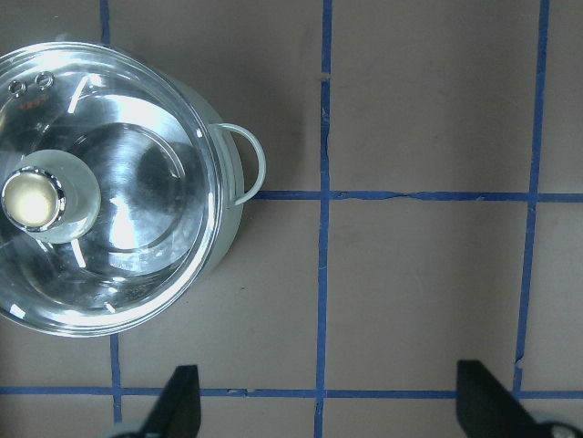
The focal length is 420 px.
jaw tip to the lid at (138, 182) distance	33.0 cm
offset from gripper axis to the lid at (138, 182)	left by 17.0 cm, up by 7.1 cm
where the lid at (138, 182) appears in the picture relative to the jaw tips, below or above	above
